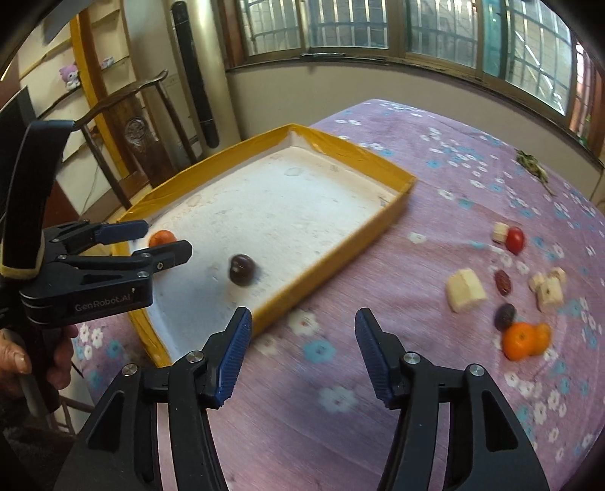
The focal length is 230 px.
1. Teleop here, how wide is the dark fruit at (x=242, y=268) so I can set the jaws?
around 0.023 m
2. How far apart, point to point, are the dark fruit at (x=242, y=268) and the small red round fruit at (x=162, y=237)?
around 0.102 m
